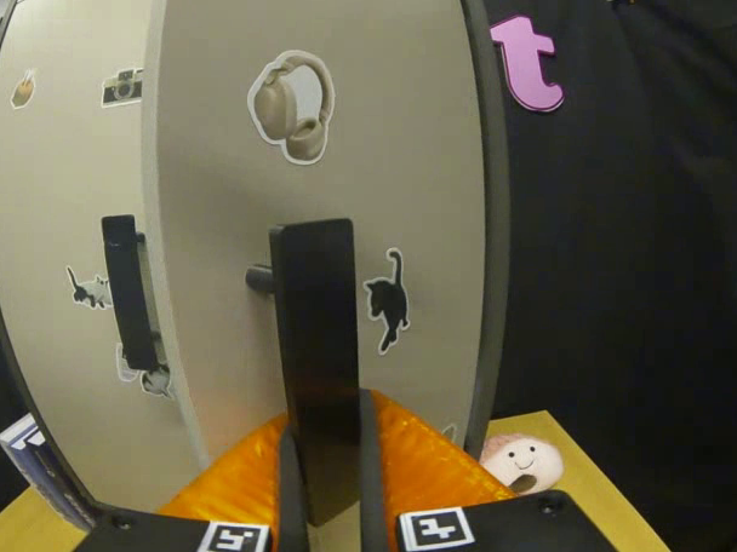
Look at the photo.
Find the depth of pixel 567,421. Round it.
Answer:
Approximately 42 centimeters
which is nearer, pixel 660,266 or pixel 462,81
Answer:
Pixel 462,81
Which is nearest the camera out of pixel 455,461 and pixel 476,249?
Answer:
Pixel 455,461
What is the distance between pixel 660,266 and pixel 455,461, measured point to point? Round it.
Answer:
Approximately 44 centimeters
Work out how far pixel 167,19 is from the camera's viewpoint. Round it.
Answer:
Approximately 7 centimeters
